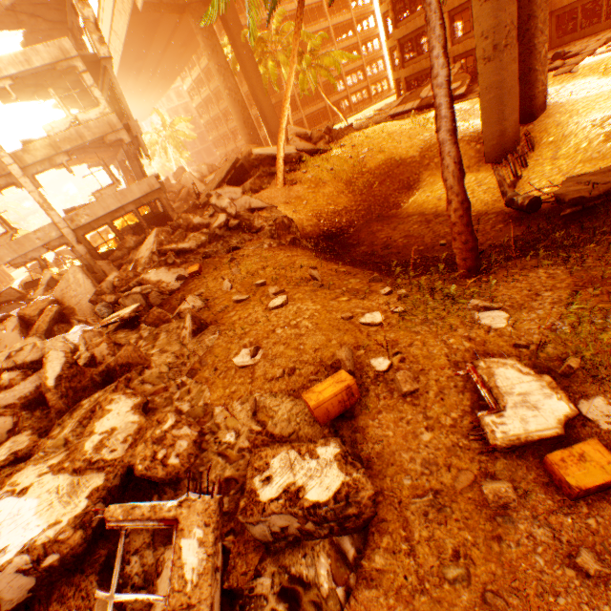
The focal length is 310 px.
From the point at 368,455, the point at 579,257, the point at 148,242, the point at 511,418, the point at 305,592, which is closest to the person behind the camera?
the point at 305,592

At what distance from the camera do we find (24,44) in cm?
1755

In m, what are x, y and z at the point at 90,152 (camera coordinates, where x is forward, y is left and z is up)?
(18.34, 12.93, 9.20)

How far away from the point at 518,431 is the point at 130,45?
148 ft

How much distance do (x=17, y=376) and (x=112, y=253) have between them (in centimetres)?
1203

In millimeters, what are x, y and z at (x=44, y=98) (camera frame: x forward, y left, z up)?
(16812, 14369, 11375)

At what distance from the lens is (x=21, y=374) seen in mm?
6602

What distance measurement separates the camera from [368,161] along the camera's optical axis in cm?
1850

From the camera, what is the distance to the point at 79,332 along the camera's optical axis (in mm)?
9438

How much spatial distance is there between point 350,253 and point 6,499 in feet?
36.0

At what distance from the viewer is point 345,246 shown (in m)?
13.2

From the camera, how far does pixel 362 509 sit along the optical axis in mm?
3100

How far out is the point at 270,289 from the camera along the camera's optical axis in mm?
7762

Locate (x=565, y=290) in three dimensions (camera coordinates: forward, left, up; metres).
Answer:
(4.98, -4.24, 0.24)

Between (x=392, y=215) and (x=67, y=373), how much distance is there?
572 inches

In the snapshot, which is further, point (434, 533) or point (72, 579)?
point (72, 579)

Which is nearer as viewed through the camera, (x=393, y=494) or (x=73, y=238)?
(x=393, y=494)

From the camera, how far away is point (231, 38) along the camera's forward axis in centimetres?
2839

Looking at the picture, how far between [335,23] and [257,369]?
59098 mm

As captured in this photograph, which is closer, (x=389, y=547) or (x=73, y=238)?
(x=389, y=547)

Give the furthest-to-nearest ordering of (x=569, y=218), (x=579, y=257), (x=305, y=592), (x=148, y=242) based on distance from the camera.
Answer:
(x=148, y=242) → (x=569, y=218) → (x=579, y=257) → (x=305, y=592)

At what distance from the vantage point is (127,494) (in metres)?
4.36

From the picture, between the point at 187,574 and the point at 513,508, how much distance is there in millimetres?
3246
